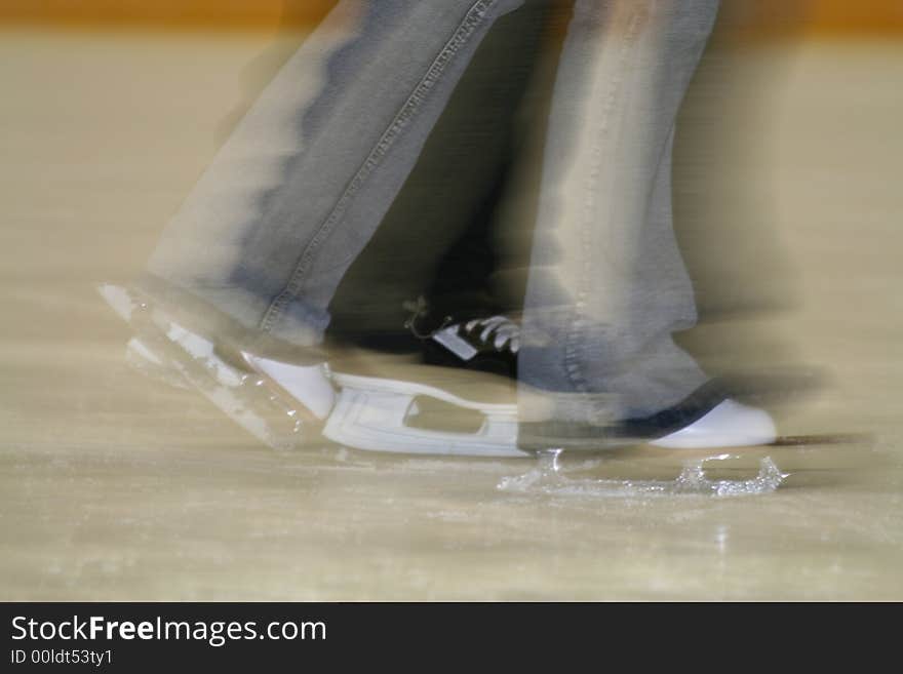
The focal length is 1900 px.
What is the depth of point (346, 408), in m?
1.779
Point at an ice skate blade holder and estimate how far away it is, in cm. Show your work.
Pixel: (401, 430)
Endpoints: (334, 407), (531, 454)
Apparent span = sqrt((531 - 334)^2 + (454 - 407)^2) = 203 px
Actual span: about 19.0 cm
Distance from the camera = focal length * actual span / apparent span = 1900 * 19.0 / 203 = 177.8 cm
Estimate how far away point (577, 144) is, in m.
1.746
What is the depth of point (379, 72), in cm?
171.8
